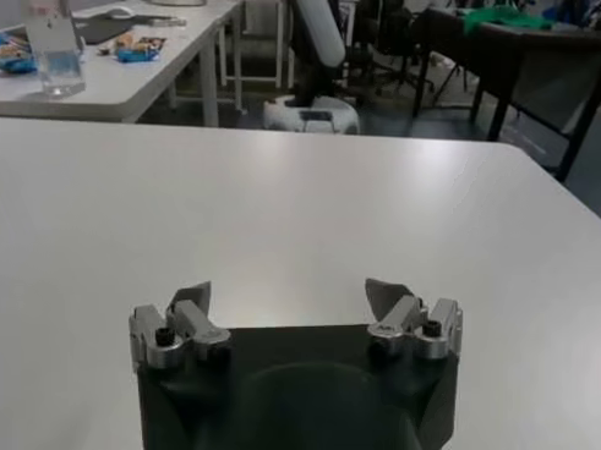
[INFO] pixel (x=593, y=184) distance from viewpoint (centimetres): 238
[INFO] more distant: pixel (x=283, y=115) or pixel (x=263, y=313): pixel (x=283, y=115)
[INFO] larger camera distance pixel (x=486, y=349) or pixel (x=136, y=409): pixel (x=486, y=349)
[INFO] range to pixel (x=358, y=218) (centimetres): 40
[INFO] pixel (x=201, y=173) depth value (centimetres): 47
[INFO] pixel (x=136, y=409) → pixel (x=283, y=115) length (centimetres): 215
